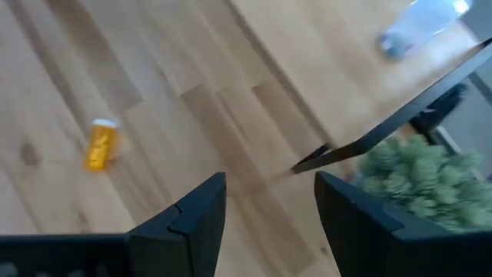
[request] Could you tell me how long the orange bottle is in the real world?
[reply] 6.4 cm
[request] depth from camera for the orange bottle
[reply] 30.9 cm
